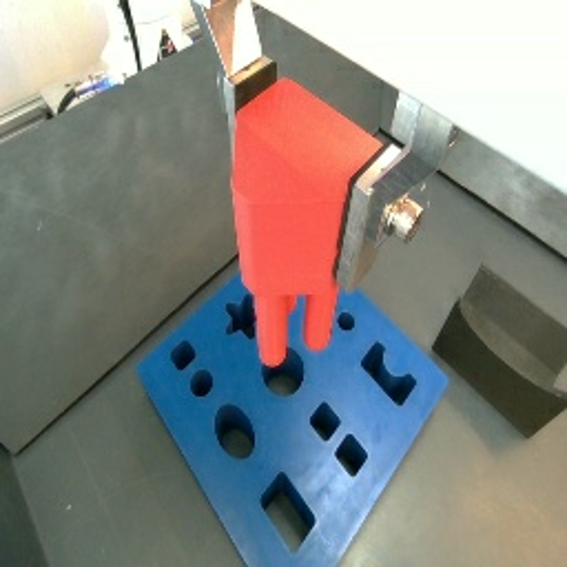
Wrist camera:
Operator: Looking at this photo, is the blue block @ [204, 421] or the spot at [215, 280] farther from where the picture was taken?
Robot: spot at [215, 280]
Operator: how far away is the spot at [308, 149] from the camera in this shot
Measure in cm.
Robot: 12.4
Operator: camera to the spot at [116, 258] distance pls
Measure in cm.
Robot: 34.8
Operator: Report the point-to-point distance between the blue block @ [204, 421] and the spot at [308, 149]. Measure in cm.
Robot: 25.6
Operator: Estimate depth: the spot at [492, 364]. Measure in cm.
Robot: 36.3
Operator: Can you tell how far the spot at [169, 140] is from the camera, in cm?
Robot: 33.8
